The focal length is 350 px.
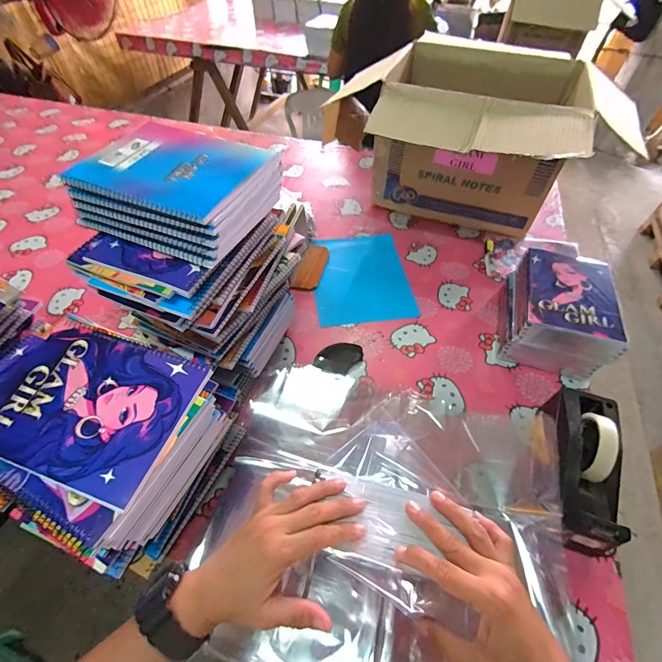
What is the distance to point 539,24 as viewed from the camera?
1.433 metres

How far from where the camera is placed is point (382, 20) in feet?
4.528

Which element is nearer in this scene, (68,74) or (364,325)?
(364,325)

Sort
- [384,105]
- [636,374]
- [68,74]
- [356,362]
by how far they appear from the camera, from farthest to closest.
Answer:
[68,74] → [636,374] → [384,105] → [356,362]

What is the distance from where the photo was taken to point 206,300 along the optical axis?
0.402m

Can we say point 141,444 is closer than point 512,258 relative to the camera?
Yes

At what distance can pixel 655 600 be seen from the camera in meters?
1.059

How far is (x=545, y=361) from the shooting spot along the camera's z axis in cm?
63.8

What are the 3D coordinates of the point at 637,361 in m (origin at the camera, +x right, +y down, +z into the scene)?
(1.439, 0.145, 1.622)

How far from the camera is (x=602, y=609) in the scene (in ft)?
1.427

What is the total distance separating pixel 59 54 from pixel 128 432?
8.373 ft

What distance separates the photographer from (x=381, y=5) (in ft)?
4.439

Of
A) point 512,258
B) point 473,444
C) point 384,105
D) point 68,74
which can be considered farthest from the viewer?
point 68,74

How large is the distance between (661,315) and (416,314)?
1957 mm

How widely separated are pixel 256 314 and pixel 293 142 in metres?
0.944

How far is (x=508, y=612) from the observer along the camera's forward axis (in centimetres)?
25.4

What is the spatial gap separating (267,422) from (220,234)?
33.6 centimetres

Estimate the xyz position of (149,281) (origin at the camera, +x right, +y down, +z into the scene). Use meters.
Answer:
(-0.200, -0.055, 0.380)

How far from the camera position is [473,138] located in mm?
653

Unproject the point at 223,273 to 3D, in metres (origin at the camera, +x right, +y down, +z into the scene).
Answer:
(-0.130, -0.069, 0.418)

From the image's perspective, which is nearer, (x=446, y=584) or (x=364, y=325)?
(x=446, y=584)

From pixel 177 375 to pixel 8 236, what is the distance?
883 millimetres

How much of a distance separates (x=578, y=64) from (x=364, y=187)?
1.919 ft
